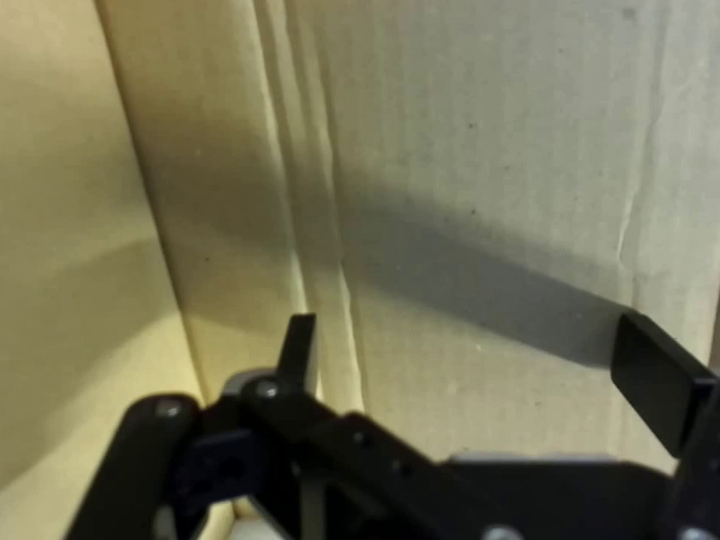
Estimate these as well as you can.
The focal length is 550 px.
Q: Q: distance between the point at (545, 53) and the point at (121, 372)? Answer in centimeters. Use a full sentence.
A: The straight-line distance between the point at (545, 53) and the point at (121, 372) is 14.6 centimeters.
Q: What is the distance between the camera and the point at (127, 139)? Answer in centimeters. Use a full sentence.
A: The point at (127, 139) has a depth from the camera of 16.2 centimeters.
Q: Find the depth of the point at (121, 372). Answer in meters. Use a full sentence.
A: The distance from the camera to the point at (121, 372) is 0.160 meters.
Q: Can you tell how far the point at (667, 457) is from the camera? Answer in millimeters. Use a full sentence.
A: The distance from the camera to the point at (667, 457) is 174 millimeters.
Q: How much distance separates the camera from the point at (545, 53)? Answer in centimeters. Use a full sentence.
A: Relative to the camera, the point at (545, 53) sits at a depth of 14.1 centimeters.
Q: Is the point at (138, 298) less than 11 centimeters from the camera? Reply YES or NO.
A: NO
